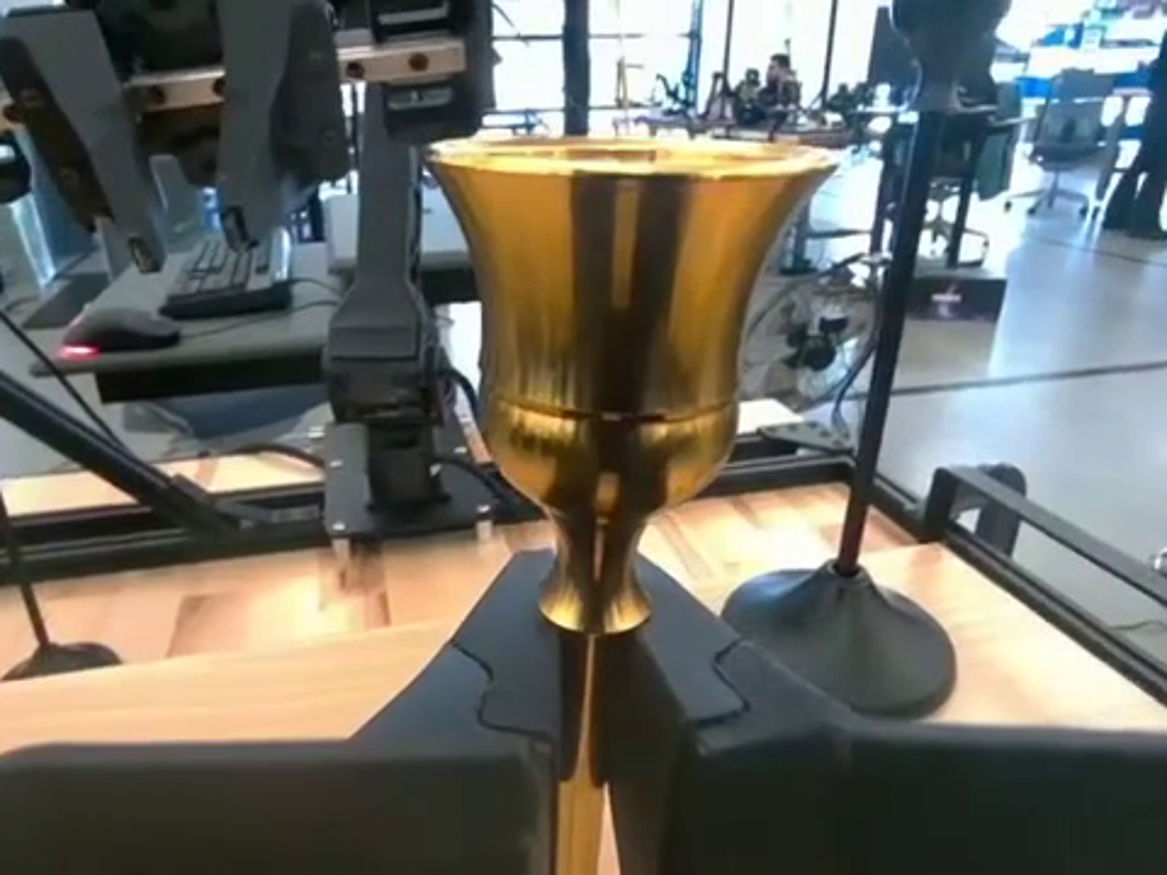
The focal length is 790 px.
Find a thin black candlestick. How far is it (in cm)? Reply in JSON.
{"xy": [929, 120], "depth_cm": 18.3}
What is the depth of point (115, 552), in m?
0.57
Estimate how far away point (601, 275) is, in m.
0.07
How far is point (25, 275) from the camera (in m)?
4.83
